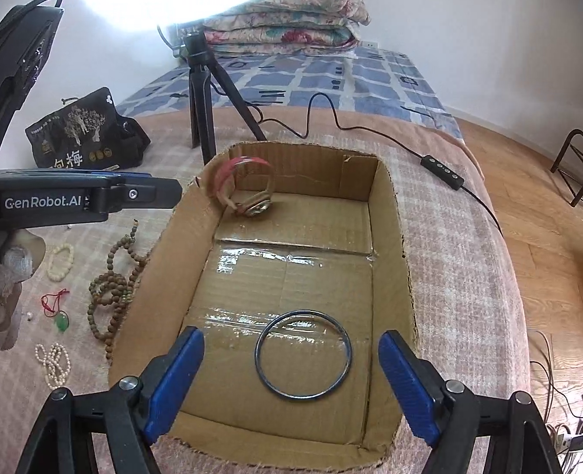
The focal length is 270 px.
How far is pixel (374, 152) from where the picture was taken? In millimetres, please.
361
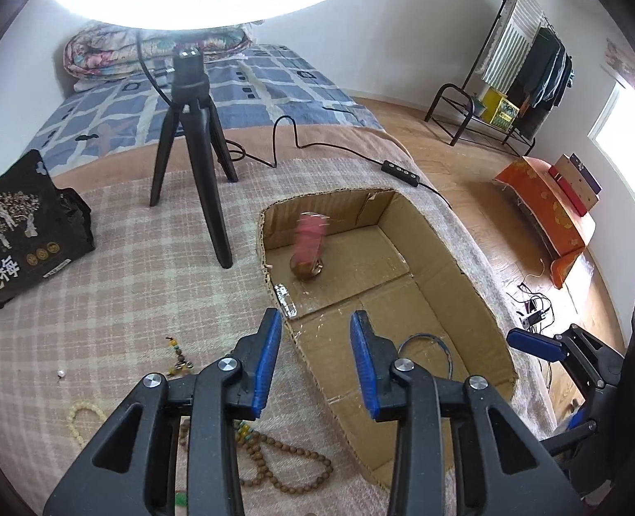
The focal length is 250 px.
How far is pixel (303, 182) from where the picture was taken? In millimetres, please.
335
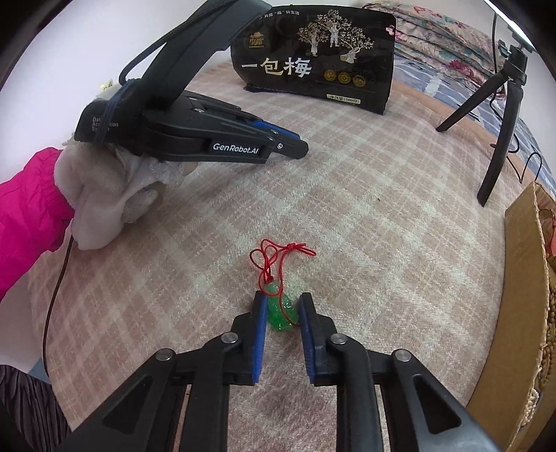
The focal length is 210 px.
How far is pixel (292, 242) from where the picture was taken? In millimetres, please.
144
